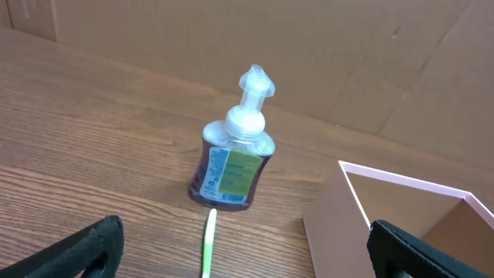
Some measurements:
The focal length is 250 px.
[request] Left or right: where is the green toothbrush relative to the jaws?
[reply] left
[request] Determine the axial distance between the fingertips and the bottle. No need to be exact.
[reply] 6 inches
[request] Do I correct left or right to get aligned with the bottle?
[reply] left
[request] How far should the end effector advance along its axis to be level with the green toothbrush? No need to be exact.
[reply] 6 inches
